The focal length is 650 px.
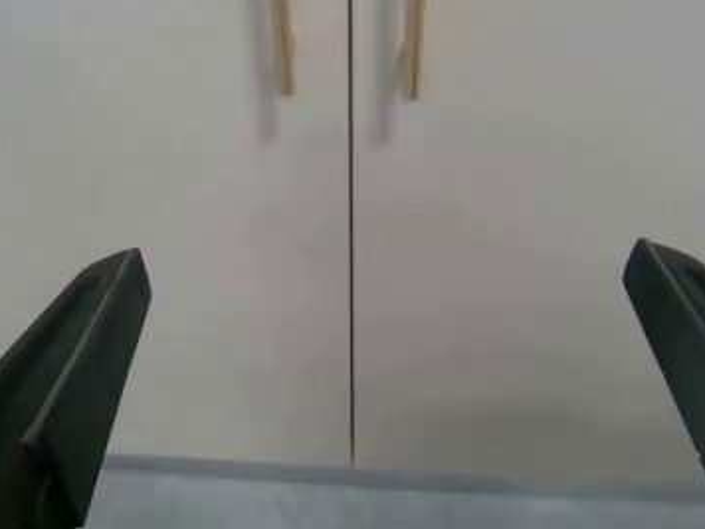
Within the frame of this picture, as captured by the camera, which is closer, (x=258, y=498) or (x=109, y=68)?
(x=109, y=68)

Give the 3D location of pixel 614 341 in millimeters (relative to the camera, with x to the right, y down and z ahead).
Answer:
(240, 71, 586)

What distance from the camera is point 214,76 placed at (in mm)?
446

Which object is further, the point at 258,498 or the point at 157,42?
the point at 258,498

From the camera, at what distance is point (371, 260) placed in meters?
0.542

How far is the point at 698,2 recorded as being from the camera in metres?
0.399

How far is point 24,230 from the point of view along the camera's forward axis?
0.540 m

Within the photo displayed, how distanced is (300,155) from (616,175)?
0.235m

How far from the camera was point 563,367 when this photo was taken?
2.006 ft

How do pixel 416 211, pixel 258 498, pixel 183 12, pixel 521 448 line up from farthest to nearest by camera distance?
pixel 258 498 > pixel 521 448 > pixel 416 211 > pixel 183 12

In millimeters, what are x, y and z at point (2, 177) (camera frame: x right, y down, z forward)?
(-279, -70, 507)

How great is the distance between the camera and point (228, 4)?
0.416 m

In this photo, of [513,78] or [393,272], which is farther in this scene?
[393,272]

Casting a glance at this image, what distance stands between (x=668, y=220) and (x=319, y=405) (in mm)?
375

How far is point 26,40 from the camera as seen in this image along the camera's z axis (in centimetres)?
43.7

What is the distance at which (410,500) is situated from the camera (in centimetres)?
84.2

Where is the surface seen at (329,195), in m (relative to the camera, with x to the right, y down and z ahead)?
(-0.018, -0.054, 0.503)

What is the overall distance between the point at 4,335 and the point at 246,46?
0.399 metres

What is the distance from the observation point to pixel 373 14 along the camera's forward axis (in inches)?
16.32

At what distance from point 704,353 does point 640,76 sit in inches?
15.04

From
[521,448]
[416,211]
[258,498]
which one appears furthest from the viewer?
[258,498]

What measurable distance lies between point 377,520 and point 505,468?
19.7cm

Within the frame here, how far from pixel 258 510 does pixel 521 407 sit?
391mm
